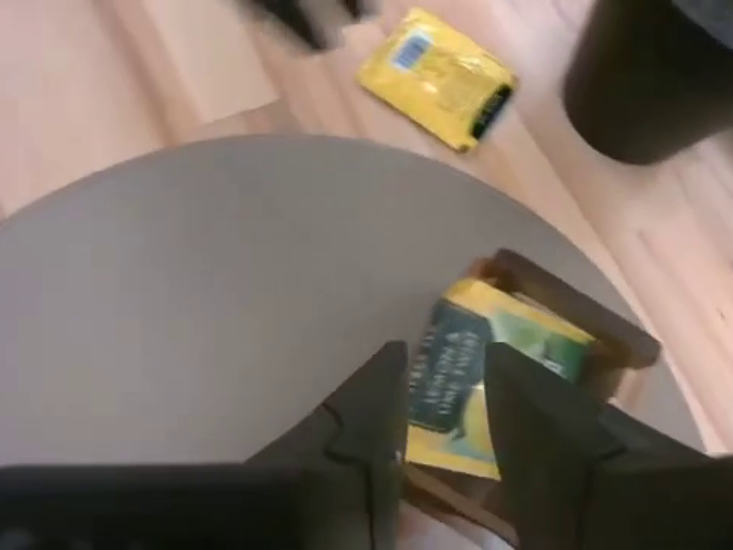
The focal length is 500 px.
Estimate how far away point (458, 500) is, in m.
0.163
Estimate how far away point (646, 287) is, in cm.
26.0
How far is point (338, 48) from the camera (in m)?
0.273
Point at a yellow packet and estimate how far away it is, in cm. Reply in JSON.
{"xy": [435, 72], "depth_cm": 27.1}
